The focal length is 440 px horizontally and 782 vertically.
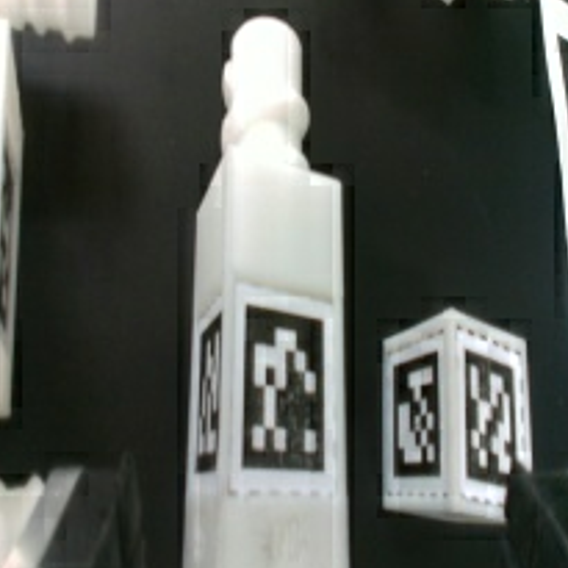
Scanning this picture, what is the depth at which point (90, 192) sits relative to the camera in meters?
0.114

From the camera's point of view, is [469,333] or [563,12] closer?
[469,333]

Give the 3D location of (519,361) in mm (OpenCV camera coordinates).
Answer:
(70, 13, 130)

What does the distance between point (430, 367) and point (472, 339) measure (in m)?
0.012

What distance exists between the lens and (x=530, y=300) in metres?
0.183

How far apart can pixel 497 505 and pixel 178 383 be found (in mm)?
88

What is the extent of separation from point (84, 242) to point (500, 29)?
0.603ft

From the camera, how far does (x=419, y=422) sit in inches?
5.04

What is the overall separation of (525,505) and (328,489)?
3.9cm

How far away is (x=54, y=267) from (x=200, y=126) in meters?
0.045

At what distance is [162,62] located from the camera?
0.127 m

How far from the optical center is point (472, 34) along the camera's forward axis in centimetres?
19.0

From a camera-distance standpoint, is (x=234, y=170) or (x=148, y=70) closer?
(x=234, y=170)

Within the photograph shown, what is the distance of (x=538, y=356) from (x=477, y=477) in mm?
84

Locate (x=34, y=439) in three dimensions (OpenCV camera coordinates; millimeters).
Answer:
(-57, 20, 102)

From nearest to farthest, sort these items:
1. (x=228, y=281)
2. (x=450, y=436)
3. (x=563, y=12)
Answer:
(x=228, y=281) < (x=450, y=436) < (x=563, y=12)

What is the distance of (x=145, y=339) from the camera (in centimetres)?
11.5

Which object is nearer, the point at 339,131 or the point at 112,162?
the point at 112,162

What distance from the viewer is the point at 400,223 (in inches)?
6.23

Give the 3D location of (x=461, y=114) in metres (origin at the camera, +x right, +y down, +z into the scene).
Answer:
(0.074, -0.040, 0.180)

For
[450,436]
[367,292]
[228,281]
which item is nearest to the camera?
[228,281]

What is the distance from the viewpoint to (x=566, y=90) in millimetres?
215

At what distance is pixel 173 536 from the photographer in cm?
11.2
